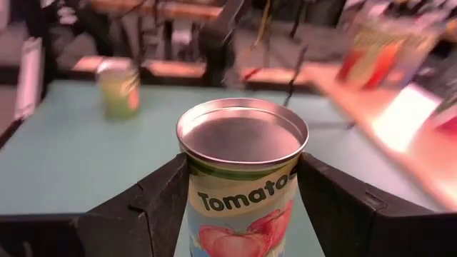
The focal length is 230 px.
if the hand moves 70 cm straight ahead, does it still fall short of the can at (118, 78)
no

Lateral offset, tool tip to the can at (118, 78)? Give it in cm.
left by 20.4 cm

